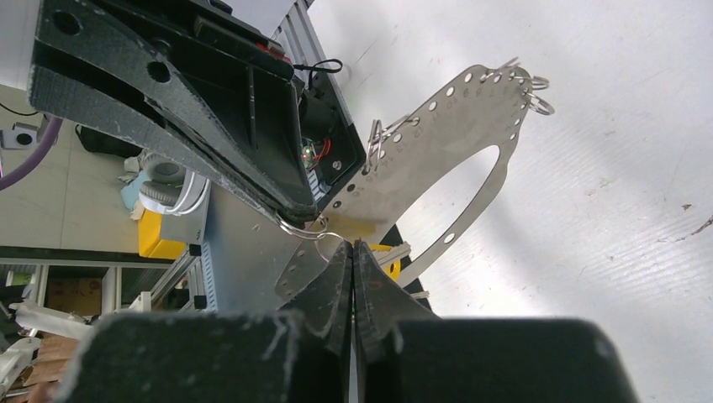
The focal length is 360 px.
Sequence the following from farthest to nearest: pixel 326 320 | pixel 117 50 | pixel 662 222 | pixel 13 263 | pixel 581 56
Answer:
pixel 13 263 > pixel 581 56 > pixel 662 222 > pixel 117 50 > pixel 326 320

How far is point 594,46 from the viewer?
0.317 meters

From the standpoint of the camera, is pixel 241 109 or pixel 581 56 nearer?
pixel 241 109

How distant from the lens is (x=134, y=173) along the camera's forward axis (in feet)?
8.392

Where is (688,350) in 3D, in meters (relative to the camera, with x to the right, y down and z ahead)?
(0.225, 0.099, 0.245)

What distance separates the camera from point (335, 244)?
0.171m

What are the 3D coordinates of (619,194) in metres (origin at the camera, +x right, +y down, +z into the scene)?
(0.209, -0.008, 0.287)

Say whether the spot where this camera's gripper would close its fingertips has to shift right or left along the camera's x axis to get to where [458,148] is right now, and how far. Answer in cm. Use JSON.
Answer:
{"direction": "right", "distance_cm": 5.4}

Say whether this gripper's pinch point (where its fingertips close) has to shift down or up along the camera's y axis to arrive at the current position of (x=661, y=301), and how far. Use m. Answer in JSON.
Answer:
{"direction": "down", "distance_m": 0.052}

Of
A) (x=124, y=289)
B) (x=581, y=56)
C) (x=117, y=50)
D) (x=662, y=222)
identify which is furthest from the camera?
(x=124, y=289)

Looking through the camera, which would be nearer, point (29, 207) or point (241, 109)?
point (241, 109)

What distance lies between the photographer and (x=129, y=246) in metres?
2.397

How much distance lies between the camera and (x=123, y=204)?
2.487 metres

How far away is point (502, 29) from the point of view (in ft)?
1.260

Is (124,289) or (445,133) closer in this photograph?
(445,133)

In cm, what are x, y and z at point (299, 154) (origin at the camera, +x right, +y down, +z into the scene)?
(-2.7, -2.3, 16.9)

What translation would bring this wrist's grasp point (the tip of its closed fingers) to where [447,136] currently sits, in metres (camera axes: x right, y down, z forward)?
(0.046, -0.052, 0.030)

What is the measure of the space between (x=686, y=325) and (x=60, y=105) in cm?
38.3

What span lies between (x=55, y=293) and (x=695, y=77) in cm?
290.6

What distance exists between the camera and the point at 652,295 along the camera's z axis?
0.262 metres

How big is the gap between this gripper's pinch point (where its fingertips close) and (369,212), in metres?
0.032

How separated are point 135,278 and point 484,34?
2.818 m

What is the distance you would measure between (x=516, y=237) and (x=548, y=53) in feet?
0.588

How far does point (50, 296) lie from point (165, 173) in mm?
2006

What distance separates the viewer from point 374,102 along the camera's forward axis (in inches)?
19.75

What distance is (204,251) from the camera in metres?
0.796

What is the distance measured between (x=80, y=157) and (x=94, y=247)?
0.647 metres
